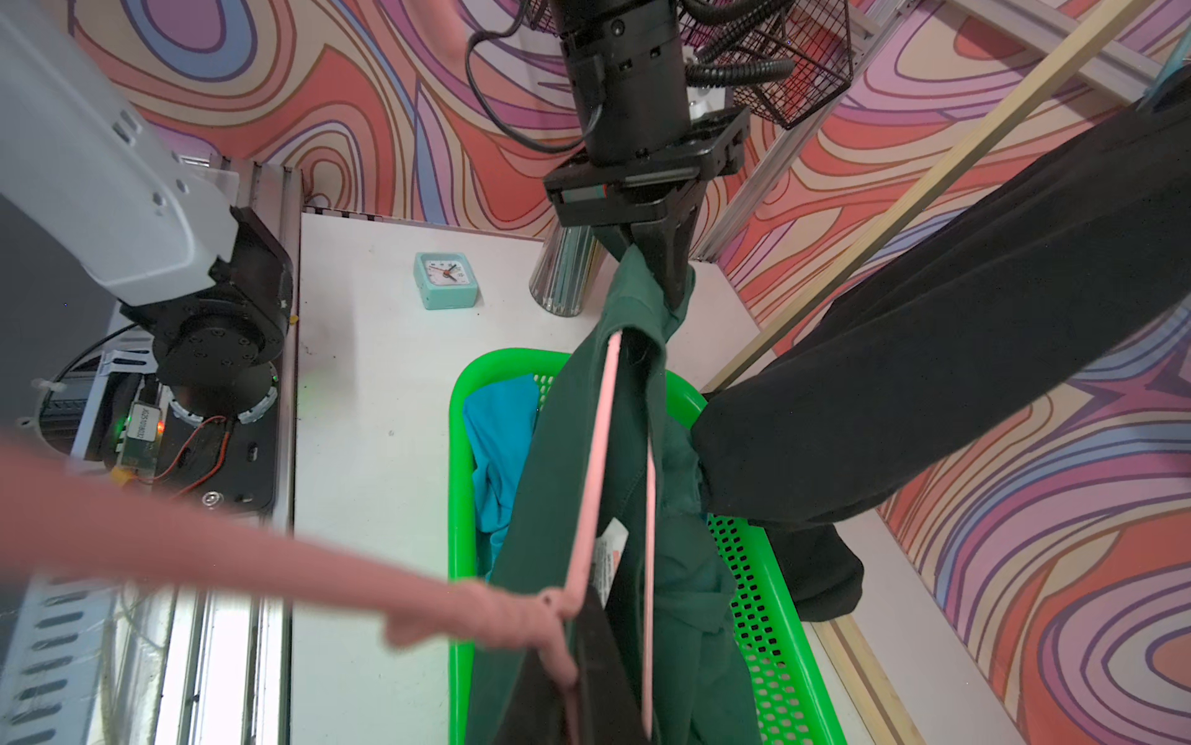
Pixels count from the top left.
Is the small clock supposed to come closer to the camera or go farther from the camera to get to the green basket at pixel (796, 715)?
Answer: closer
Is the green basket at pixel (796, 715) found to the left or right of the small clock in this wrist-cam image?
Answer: right
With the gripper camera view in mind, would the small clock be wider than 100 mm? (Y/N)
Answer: N
